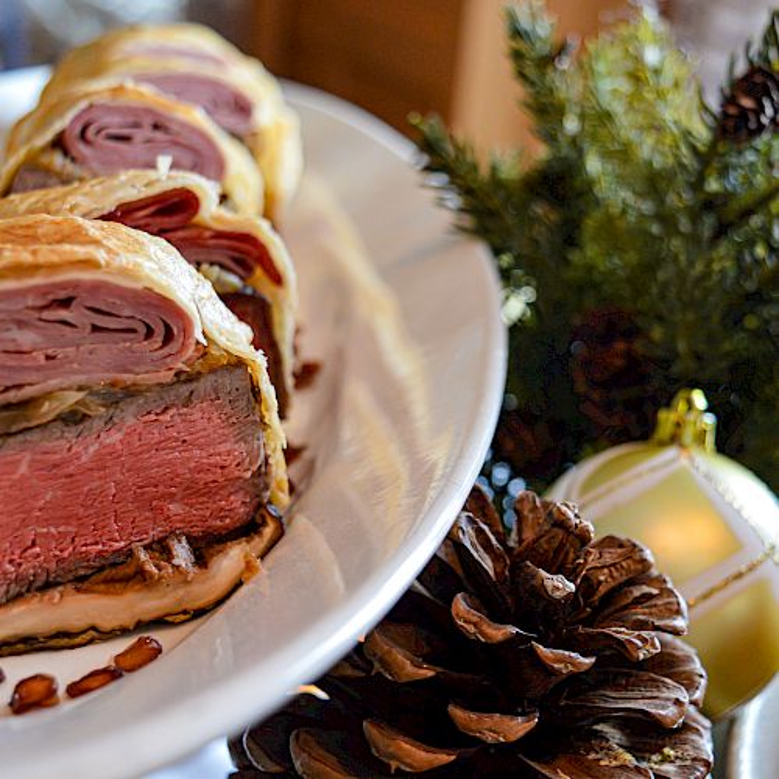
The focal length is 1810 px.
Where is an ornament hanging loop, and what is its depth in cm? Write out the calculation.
Pixel: (686, 422)
Edges: (655, 430), (714, 416)
Apparent size = sqrt((714 - 655)^2 + (430 - 416)^2) = 61 px
Real size ≈ 1.1 cm
Depth = focal length * real size / apparent size = 1810 * 1.1 / 61 = 32.6 cm
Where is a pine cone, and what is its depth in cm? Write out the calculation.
Pixel: (507, 667)
Edges: (231, 747), (684, 625)
Apparent size = sqrt((684 - 231)^2 + (747 - 625)^2) = 469 px
Real size ≈ 7.7 cm
Depth = focal length * real size / apparent size = 1810 * 7.7 / 469 = 29.7 cm
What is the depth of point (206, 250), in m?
0.348
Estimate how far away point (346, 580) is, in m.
0.289
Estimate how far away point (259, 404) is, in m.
0.313
